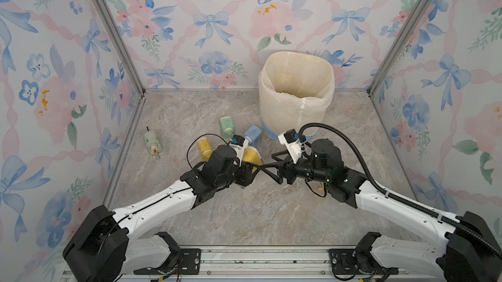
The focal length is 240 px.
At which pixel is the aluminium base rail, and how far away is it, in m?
(225, 271), 0.749 m
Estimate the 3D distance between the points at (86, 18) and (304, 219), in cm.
105.9
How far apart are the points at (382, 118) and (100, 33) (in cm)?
129.8
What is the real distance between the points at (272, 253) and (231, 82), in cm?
77.5
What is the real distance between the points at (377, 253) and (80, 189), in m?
0.916
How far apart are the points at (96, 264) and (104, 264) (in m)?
0.012
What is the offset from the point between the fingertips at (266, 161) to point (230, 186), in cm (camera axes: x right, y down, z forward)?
-11.0, 6.1, -5.6
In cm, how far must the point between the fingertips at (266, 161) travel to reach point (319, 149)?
20.2
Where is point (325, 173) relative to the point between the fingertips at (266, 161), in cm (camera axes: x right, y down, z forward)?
13.6, 0.1, -15.0
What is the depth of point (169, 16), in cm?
96.7
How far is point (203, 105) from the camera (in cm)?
117.3
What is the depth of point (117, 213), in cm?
45.5
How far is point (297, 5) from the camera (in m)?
0.934
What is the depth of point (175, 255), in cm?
65.6
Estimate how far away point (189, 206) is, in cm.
56.9
